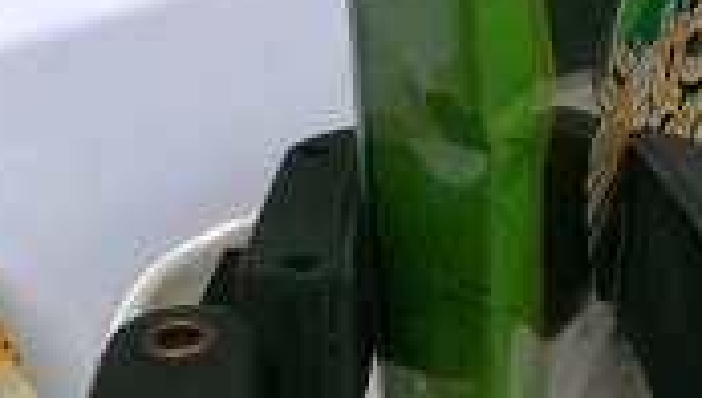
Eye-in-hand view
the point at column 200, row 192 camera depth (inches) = 8.0
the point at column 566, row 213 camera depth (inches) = 3.5
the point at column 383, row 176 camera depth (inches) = 3.4
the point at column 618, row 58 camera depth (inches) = 3.6
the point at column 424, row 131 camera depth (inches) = 3.2
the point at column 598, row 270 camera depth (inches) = 3.8
